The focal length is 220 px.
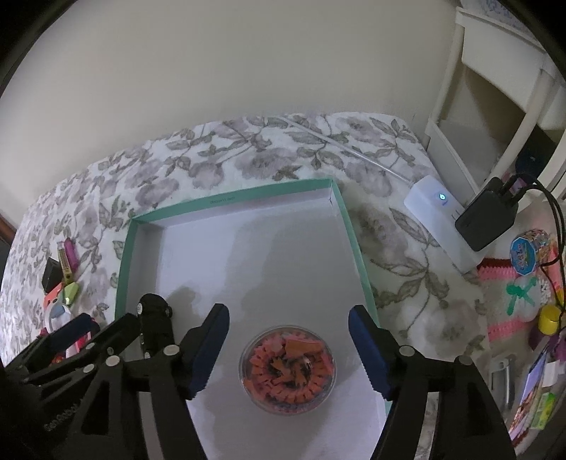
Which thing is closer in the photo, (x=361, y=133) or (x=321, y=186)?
(x=321, y=186)

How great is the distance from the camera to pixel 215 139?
11.74 inches

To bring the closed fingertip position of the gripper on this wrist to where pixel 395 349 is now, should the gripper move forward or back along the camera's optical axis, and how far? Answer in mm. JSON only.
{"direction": "back", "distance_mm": 60}

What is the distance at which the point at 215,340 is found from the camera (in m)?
0.088

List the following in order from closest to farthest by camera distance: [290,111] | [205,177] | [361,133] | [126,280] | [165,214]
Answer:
[126,280]
[165,214]
[205,177]
[361,133]
[290,111]

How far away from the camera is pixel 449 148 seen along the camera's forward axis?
27.4 centimetres

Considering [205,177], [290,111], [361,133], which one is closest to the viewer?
[205,177]

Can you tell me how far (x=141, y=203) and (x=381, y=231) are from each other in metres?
0.308

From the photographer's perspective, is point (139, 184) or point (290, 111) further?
point (290, 111)

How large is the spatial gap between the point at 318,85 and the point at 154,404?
16.23 inches

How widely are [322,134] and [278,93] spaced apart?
0.115m

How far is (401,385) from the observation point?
0.051 metres

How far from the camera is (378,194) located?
23.3cm

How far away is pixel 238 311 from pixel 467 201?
0.368 meters

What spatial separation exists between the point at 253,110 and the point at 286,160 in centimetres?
15.5

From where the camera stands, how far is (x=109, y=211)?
25.3 cm

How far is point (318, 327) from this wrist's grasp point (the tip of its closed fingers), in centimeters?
5.9

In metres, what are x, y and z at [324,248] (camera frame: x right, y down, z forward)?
(0.036, -0.001, 0.205)

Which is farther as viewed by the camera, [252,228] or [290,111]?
[290,111]

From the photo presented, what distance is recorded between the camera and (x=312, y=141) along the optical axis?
0.917 ft

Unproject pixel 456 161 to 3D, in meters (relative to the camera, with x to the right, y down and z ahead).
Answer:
(0.287, -0.148, 0.261)

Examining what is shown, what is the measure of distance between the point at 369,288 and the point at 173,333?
17.7 cm

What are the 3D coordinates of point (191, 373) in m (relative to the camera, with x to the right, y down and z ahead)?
(-0.033, 0.043, 0.062)

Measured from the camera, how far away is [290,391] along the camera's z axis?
129mm

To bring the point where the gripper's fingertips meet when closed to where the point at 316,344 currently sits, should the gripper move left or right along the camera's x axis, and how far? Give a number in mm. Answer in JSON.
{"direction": "right", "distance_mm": 19}

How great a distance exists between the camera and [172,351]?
68 mm

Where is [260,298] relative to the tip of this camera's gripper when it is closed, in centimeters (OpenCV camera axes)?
(-2.4, 0.7, 5.7)
